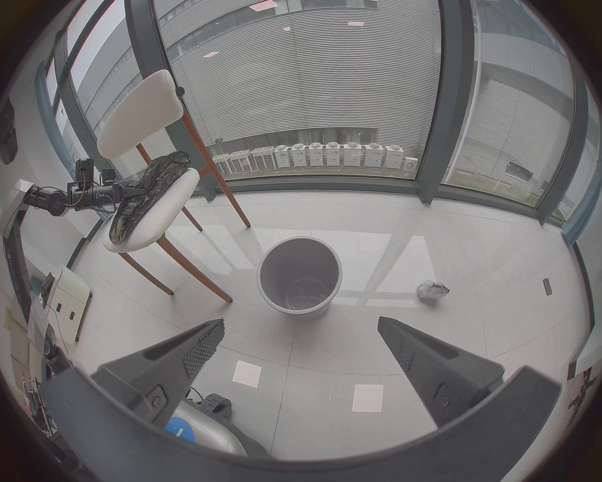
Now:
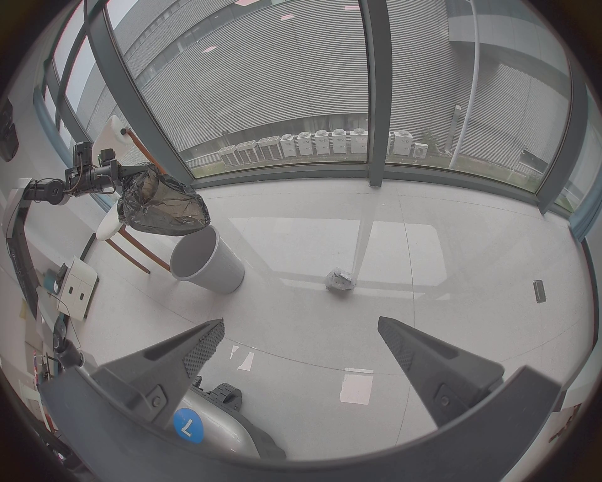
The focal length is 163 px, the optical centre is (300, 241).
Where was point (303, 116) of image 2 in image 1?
[297, 128]
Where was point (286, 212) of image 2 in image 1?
[281, 223]
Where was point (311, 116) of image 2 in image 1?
[306, 128]
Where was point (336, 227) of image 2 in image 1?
[331, 238]
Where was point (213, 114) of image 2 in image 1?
[208, 122]
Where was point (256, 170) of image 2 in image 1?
[249, 179]
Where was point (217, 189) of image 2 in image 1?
[209, 197]
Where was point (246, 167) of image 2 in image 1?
[239, 176]
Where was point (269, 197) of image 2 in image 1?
[263, 207]
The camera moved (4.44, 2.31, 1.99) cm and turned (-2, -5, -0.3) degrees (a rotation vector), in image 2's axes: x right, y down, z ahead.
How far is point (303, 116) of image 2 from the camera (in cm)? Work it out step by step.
Same point in image 1: (297, 128)
Lens distortion: too large to triangulate
Depth ≈ 73.8 cm
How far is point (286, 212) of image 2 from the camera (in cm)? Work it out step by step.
Same point in image 1: (281, 223)
Lens distortion: small
With the camera's turn undone = (281, 223) rotated by (2, 5, 0.3) degrees = (295, 217)
Disparity in x = 295 - 286 = 9 px, too small to triangulate
Depth ≈ 82.0 cm
